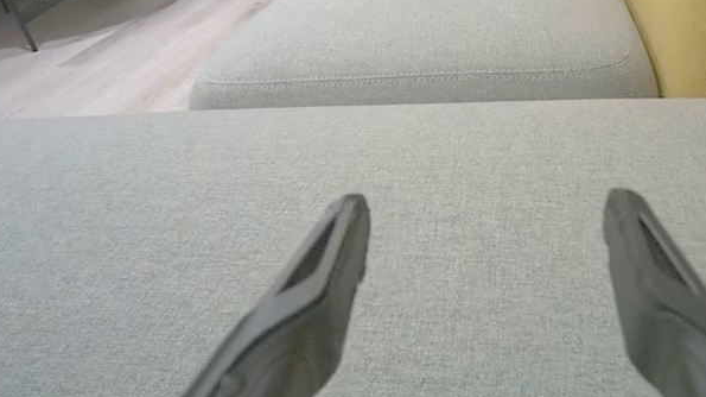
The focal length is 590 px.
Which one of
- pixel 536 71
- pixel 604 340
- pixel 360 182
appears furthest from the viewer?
pixel 536 71

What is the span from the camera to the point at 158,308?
0.326 m

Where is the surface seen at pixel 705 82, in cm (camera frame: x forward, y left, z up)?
(52.6, -35.1, 11.5)

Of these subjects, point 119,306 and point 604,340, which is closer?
point 604,340

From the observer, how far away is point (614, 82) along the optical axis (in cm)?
59.1

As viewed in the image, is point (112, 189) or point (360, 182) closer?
point (360, 182)

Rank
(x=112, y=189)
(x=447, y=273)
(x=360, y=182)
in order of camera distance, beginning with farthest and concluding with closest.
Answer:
(x=112, y=189) > (x=360, y=182) > (x=447, y=273)

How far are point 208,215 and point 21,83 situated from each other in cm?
175.9

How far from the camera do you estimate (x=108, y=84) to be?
5.768 ft

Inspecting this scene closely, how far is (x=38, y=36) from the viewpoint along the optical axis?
228.8cm

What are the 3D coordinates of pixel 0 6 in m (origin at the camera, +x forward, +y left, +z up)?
(2.773, 1.482, 0.824)

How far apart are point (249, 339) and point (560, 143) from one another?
1.123ft

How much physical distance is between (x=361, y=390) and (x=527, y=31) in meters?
0.512

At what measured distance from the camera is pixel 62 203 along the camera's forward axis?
0.439 metres

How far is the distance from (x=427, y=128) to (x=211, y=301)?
203mm

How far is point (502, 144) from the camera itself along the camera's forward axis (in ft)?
1.301

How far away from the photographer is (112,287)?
0.348 m

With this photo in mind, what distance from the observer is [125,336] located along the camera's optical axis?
0.315m

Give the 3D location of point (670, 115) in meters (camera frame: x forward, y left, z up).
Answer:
(0.399, -0.236, 0.061)

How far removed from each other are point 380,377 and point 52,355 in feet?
0.534

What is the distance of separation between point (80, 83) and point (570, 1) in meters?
1.495

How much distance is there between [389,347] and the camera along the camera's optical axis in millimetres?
269

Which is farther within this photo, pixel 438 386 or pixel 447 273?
pixel 447 273
